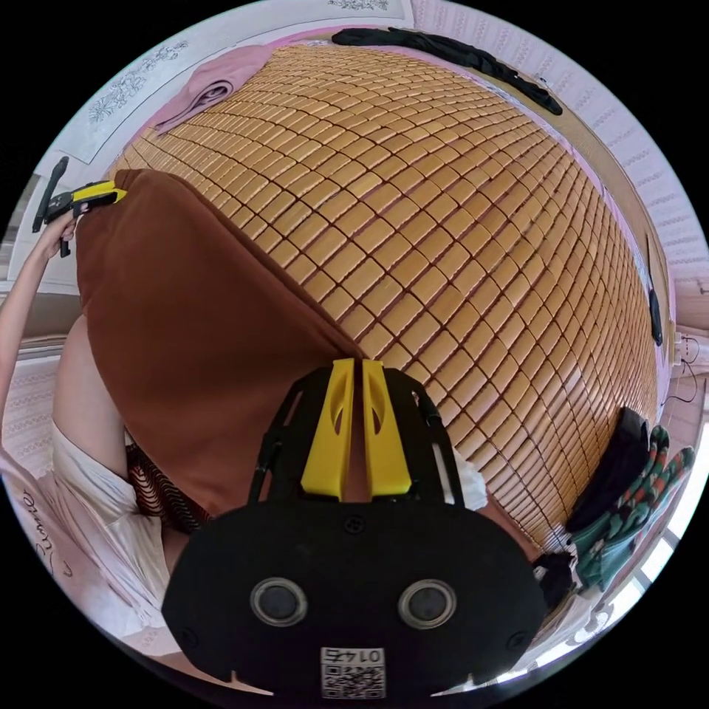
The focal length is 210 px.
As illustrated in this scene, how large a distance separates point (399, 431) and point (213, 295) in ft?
0.630

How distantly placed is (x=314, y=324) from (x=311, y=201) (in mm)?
132

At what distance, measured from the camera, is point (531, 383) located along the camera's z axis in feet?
0.597

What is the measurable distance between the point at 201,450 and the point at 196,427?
0.087 ft

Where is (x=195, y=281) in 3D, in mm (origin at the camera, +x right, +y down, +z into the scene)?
(-155, -77, 155)

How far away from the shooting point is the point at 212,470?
177mm

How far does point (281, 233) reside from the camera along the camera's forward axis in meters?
0.173

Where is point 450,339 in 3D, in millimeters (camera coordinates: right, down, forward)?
(91, -21, 184)

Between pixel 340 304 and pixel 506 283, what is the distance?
0.588 ft

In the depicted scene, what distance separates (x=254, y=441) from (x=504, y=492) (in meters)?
0.299

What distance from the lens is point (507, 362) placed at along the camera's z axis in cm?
18.3

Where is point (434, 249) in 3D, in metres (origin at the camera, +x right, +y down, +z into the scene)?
(0.078, -0.110, 0.178)

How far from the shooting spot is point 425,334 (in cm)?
18.4

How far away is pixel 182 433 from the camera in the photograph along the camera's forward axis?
17.1cm

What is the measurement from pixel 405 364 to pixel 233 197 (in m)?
0.268

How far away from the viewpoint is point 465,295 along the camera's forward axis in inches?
7.12

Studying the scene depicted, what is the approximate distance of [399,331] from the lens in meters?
0.184

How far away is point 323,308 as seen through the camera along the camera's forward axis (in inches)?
7.04
